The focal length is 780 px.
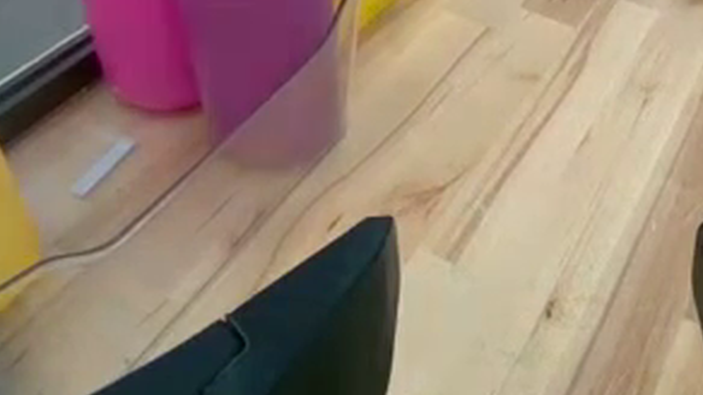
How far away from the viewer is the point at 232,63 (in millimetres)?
382

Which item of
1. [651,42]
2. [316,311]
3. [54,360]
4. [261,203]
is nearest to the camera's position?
[316,311]

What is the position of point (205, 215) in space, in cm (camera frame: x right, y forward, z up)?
(-7.2, 42.1, -0.8)

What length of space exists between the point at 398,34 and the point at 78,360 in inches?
10.71

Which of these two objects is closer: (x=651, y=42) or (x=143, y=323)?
(x=143, y=323)

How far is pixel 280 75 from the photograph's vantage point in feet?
1.27

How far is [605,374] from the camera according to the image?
350 mm

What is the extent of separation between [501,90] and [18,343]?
287 millimetres

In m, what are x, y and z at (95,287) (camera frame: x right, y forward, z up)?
(-0.117, 0.396, -0.041)

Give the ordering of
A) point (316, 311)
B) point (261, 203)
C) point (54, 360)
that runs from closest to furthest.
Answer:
point (316, 311) → point (54, 360) → point (261, 203)

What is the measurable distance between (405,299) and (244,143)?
0.12 m

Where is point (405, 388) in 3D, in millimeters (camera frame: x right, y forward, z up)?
(25, 352, -83)

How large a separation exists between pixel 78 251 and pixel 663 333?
0.926ft

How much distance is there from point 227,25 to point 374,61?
15.3 cm

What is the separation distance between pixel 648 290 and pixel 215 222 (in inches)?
8.74

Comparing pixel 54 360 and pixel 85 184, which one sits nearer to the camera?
pixel 54 360

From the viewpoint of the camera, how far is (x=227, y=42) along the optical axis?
372 millimetres

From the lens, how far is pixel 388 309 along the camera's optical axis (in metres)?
0.10

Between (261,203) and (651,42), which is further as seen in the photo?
(651,42)

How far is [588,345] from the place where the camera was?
35.9cm

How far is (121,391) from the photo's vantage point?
66 millimetres

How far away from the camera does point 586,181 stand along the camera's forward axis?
42.5cm

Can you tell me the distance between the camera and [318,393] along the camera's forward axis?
7.2 centimetres
